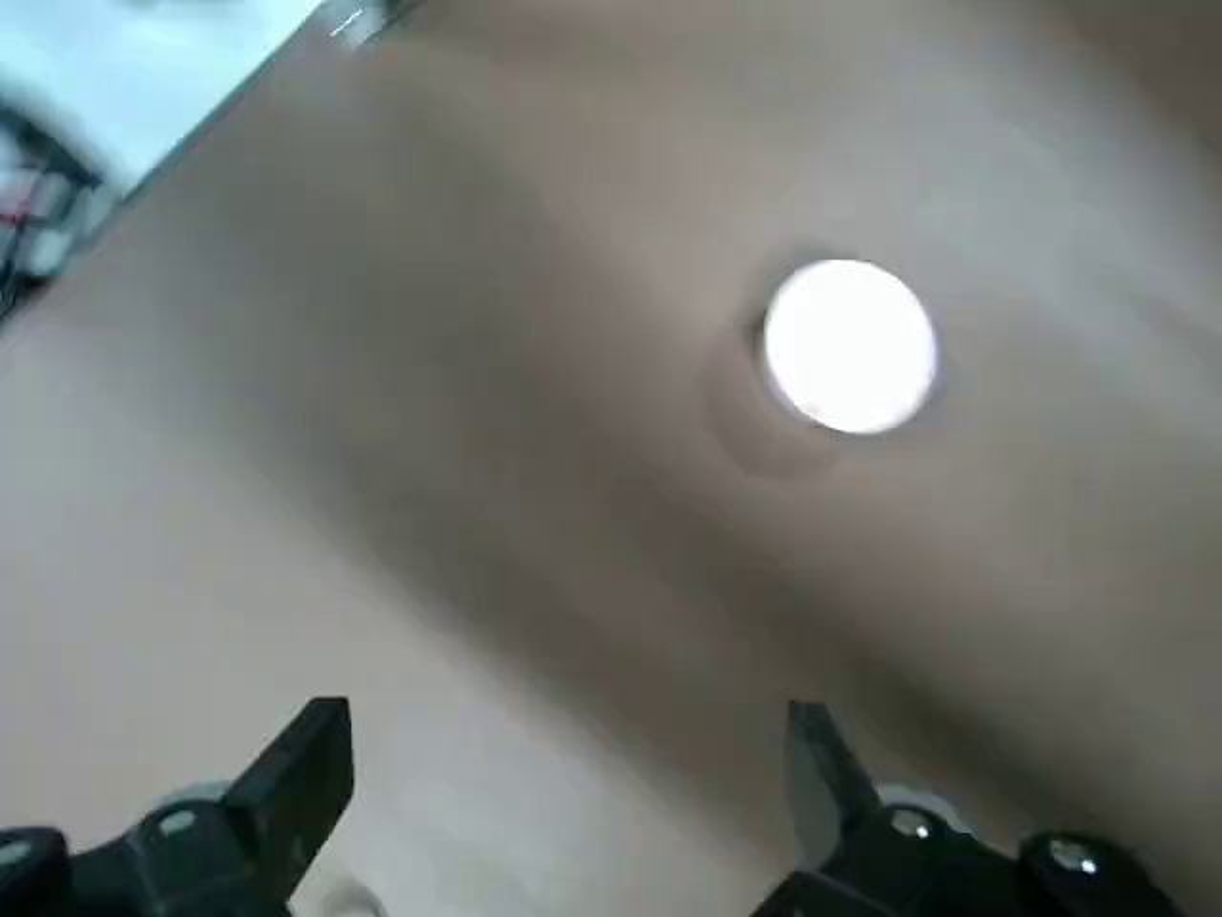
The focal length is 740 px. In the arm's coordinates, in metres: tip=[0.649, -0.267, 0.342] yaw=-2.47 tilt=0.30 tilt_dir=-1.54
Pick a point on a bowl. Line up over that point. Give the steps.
Bowl: pixel (848, 346)
Where the gripper would land: (518, 602)
Offset right in the picture ≈ 0.232 m
Offset up in the picture ≈ 0.178 m
Picture right, in the arm's axes = (cos(yaw), sin(yaw)) = (cos(-2.47), sin(-2.47)) = (-0.783, -0.622)
Picture up, in the arm's axes = (-sin(yaw), cos(yaw)) = (0.622, -0.783)
Move = offset right * picture right + offset up * picture up = 0.232 * (-0.783, -0.622) + 0.178 * (0.622, -0.783) = (-0.071, -0.284) m
Target = tip + move = (0.649, -0.267) + (-0.071, -0.284) = (0.578, -0.551) m
Length of the move = sqrt((-0.071)^2 + (-0.284)^2) = 0.293 m
Already lined up (within 0.02 m)? 0.293 >= 0.02, so no
